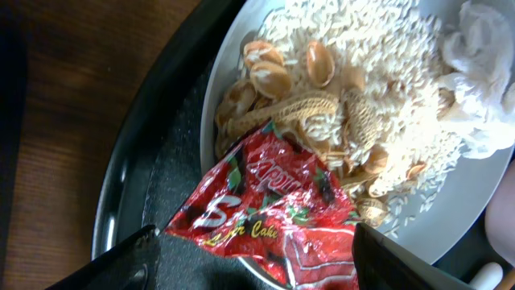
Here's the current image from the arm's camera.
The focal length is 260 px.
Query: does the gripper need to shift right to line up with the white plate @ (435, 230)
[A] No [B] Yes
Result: [B] Yes
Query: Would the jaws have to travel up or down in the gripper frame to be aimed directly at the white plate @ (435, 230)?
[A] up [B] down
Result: [B] down
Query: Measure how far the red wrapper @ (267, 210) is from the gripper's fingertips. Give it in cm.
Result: 1.2 cm
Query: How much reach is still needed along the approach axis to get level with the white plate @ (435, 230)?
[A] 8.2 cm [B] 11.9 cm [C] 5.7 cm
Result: [C] 5.7 cm
